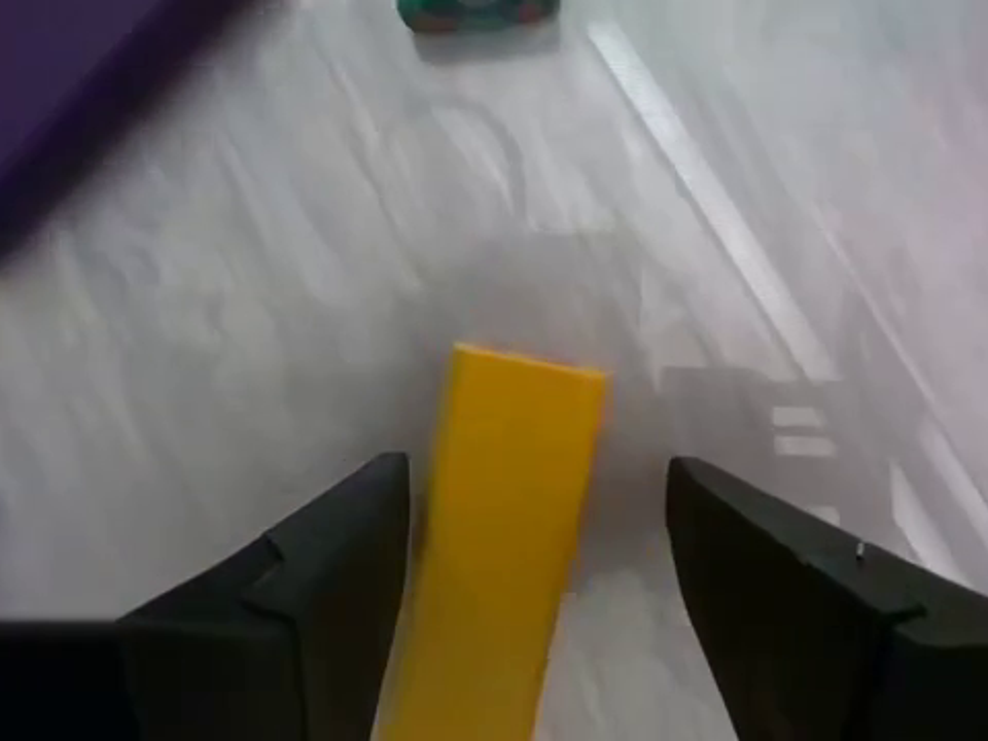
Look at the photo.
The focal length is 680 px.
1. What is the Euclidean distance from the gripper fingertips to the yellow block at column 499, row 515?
Approx. 0.9 centimetres
